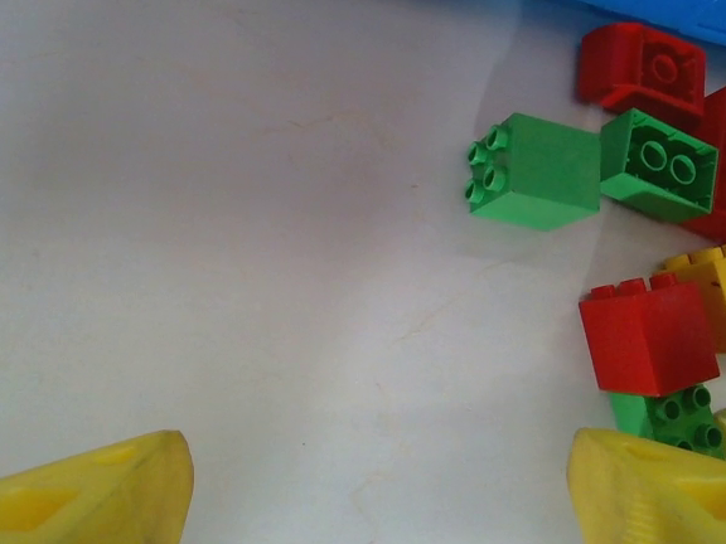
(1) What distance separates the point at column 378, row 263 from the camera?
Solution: About 19.1 cm.
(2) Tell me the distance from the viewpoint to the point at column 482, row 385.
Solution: I'd say 19.4 cm.
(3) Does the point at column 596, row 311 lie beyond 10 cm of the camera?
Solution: Yes
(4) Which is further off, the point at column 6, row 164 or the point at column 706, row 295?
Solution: The point at column 706, row 295 is more distant.
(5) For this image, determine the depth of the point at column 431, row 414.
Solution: It's about 18.7 cm away.
